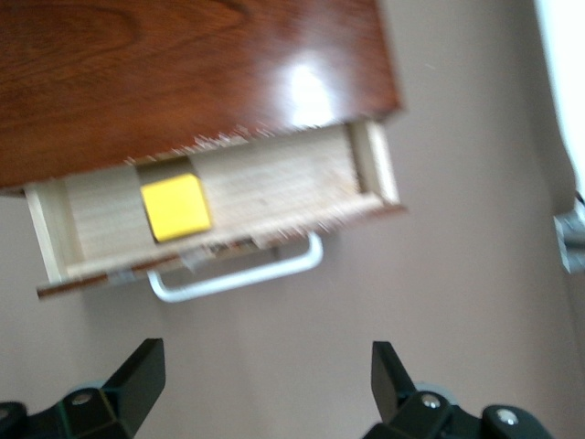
* **the yellow block at (175, 205) width, estimated:** 5.2 centimetres.
* **the yellow block at (175, 205) observed depth:** 32.1 centimetres.
* **sensor-to-handle at (279, 269) distance:** 34.3 centimetres.
